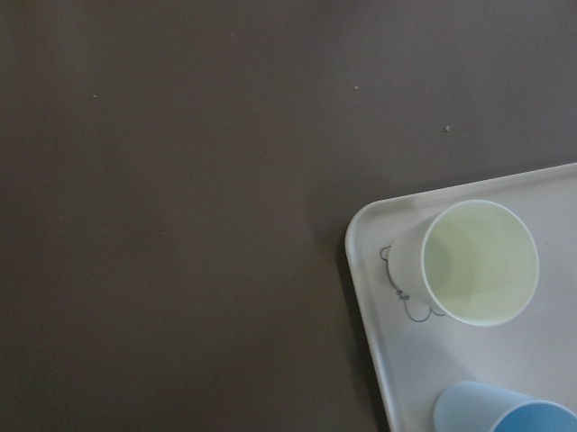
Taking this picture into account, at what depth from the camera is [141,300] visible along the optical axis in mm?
305

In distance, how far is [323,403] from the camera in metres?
0.314

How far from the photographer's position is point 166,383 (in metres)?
0.301

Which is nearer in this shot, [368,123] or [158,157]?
[158,157]

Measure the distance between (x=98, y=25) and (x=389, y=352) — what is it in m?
0.337

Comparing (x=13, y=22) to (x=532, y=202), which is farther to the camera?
(x=532, y=202)

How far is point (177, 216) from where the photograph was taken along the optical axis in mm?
315

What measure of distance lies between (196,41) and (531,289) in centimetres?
29.7

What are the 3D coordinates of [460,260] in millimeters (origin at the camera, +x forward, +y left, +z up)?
(329, -134, -33)

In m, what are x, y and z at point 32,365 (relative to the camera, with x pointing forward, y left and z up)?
(0.292, 0.179, -0.103)

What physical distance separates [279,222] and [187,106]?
0.115m

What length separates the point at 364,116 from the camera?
34.2 cm

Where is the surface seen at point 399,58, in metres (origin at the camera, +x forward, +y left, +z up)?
(0.352, -0.093, 0.135)

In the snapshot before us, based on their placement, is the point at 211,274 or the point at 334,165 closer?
the point at 211,274

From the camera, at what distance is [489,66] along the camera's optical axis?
362mm

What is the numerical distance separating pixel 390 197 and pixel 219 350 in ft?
0.583

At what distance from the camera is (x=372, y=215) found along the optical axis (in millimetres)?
327

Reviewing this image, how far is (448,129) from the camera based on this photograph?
35.0cm

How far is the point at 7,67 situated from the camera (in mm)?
310

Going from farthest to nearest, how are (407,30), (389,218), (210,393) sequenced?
(407,30), (389,218), (210,393)

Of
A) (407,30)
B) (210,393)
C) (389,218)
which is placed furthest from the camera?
(407,30)

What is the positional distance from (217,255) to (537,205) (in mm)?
269

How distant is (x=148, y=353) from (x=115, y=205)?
0.110 metres
